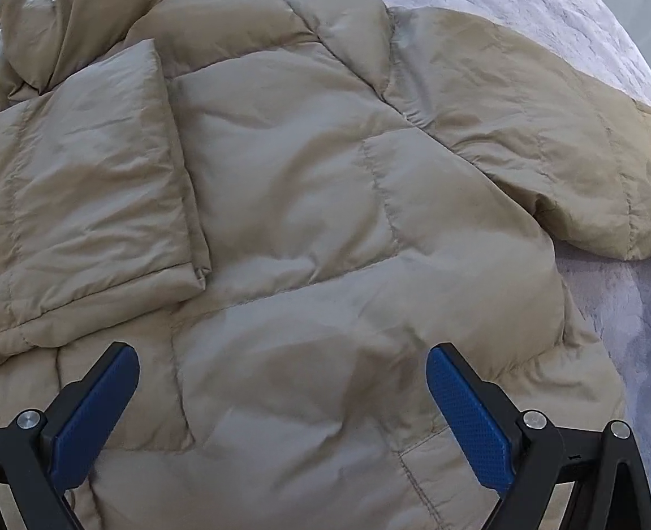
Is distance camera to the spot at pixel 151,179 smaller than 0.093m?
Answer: No.
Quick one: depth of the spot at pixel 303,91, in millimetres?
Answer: Seen from the camera, the spot at pixel 303,91 lies at a depth of 178mm.
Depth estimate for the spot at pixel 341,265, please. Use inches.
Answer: In this image, the depth of the spot at pixel 341,265 is roughly 6.2in.
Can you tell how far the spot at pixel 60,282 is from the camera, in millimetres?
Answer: The distance from the camera to the spot at pixel 60,282 is 145mm.
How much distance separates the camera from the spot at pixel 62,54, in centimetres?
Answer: From the lens, the spot at pixel 62,54 is about 13.6cm away.
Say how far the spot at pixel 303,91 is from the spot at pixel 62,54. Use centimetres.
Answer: The estimated distance from the spot at pixel 62,54 to the spot at pixel 303,91 is 15.1cm.
